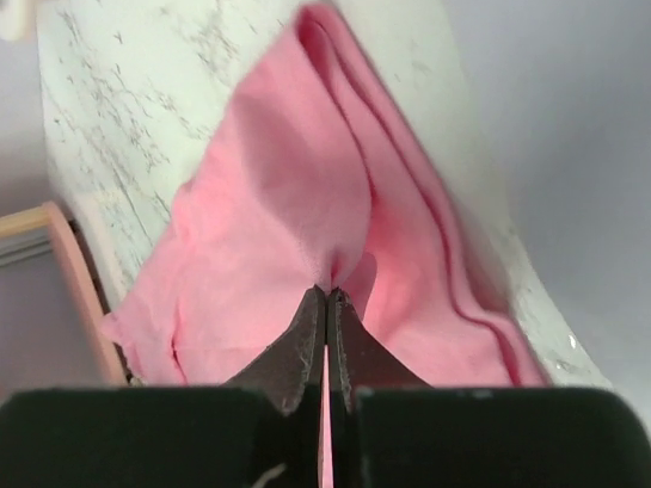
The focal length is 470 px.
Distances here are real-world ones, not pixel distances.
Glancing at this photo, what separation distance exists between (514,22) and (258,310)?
21.3cm

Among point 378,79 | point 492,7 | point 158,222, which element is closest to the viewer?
point 492,7

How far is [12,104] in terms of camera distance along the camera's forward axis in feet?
1.876

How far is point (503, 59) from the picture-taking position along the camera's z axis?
0.396 ft

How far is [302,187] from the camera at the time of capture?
0.190 meters

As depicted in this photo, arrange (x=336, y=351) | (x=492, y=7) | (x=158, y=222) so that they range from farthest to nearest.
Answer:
(x=158, y=222), (x=492, y=7), (x=336, y=351)

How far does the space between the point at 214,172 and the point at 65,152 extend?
43.7 centimetres

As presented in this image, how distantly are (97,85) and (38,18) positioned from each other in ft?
0.496

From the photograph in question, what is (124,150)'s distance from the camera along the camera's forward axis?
399mm

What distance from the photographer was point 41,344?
3.026ft

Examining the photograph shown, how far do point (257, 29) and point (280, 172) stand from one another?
6.3 cm

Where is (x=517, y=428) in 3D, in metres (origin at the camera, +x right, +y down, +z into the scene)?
(0.013, 0.013, 0.032)

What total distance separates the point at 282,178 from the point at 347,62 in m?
0.054

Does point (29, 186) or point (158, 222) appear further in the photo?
point (29, 186)

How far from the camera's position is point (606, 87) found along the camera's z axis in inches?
4.13

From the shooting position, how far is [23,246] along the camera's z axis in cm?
91.3

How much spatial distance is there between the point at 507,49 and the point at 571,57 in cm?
1.7

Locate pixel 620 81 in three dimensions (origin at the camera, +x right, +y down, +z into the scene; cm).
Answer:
(6.6, -3.7, 10.2)

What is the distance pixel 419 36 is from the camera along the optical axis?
0.139 meters

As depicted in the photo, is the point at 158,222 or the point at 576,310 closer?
the point at 576,310

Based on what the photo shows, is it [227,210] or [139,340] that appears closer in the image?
[227,210]

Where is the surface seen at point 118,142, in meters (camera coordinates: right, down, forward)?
(-0.178, -0.088, 0.403)

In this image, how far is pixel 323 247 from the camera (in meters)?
0.180
